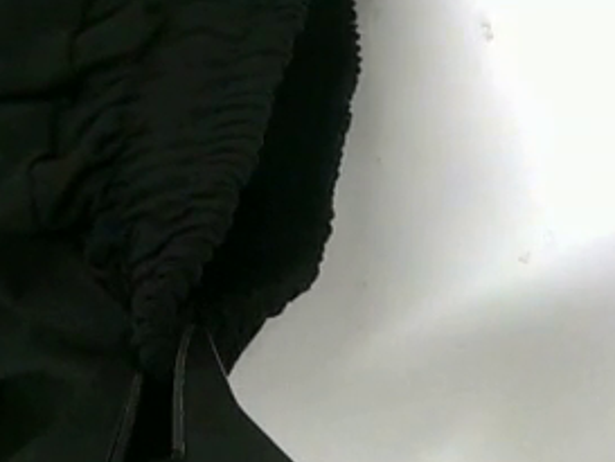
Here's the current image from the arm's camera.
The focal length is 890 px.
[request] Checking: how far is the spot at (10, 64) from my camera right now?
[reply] 8.4 inches
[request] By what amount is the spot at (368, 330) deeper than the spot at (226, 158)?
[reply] 3.3 inches
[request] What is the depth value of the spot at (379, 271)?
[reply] 10.3 inches
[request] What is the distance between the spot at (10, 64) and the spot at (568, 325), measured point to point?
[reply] 6.3 inches
